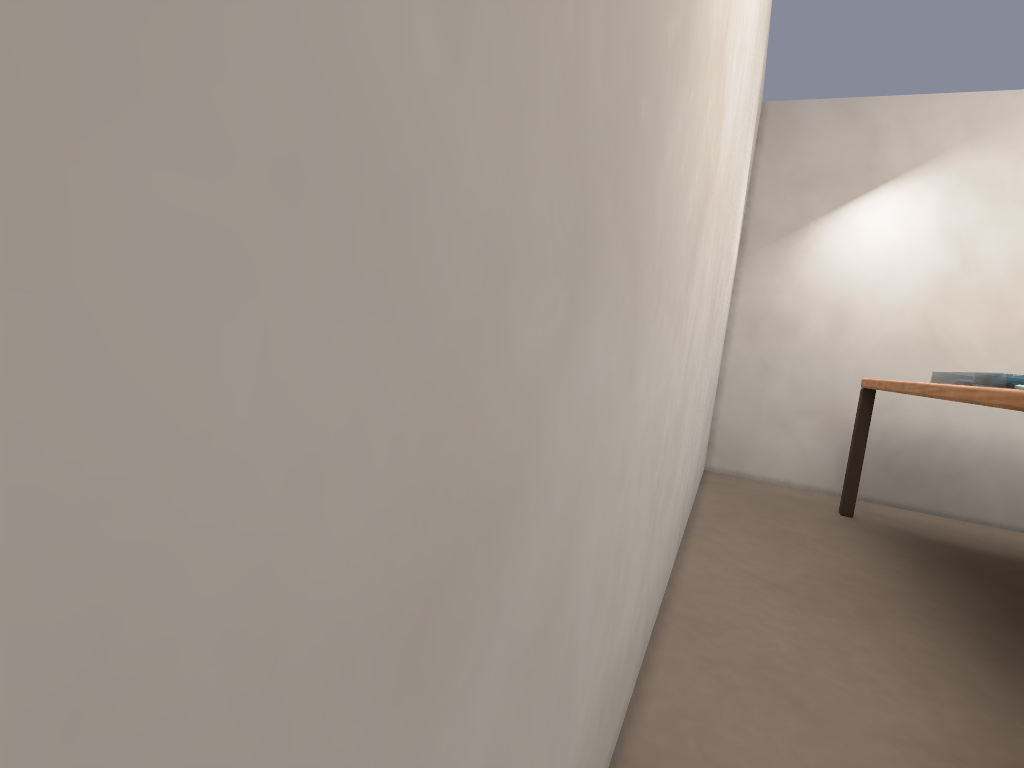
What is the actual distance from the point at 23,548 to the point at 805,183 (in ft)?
12.774

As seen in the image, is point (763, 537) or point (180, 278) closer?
point (180, 278)

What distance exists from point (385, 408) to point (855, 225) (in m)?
3.771

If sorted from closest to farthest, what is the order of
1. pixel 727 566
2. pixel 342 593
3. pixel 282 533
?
pixel 282 533 < pixel 342 593 < pixel 727 566

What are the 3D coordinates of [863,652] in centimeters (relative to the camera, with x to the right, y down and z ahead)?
(91.0, 69.5, 139.1)

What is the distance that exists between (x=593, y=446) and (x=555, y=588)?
11.4 cm

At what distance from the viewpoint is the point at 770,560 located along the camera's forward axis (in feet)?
6.517

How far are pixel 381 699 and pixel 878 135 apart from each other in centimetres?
396.5

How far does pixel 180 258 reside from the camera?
99mm

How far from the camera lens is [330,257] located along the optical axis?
0.135 m

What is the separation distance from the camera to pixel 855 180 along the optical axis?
3169mm

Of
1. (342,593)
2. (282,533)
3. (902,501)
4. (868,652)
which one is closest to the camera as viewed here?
(282,533)

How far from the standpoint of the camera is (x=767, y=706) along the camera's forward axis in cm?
111.5

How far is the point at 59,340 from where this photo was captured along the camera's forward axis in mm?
84

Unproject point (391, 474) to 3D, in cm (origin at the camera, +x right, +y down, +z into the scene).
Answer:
(-3.9, 2.9, 17.4)

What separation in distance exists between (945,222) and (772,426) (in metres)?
1.460

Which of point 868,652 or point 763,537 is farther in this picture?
point 763,537

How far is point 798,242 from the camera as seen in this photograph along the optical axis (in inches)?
129.60

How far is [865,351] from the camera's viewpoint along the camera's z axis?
124.90 inches

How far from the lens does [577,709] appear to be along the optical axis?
549 millimetres

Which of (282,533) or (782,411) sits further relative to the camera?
(782,411)

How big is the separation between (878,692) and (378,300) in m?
1.551

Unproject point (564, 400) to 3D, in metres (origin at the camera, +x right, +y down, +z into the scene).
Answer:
(0.033, 0.010, 0.342)
